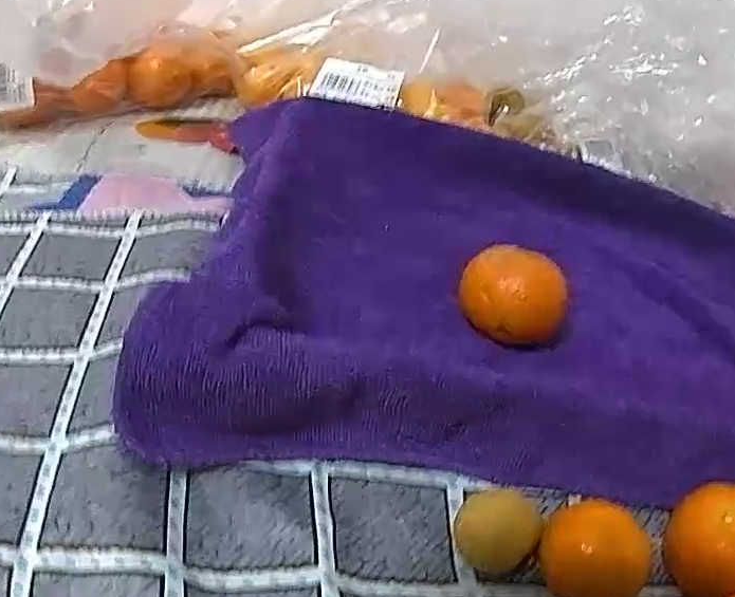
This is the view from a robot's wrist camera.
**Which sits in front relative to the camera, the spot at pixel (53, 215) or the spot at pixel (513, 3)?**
spot at pixel (53, 215)

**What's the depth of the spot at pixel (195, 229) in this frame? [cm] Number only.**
26.7

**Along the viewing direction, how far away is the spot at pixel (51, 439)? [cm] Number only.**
17.4

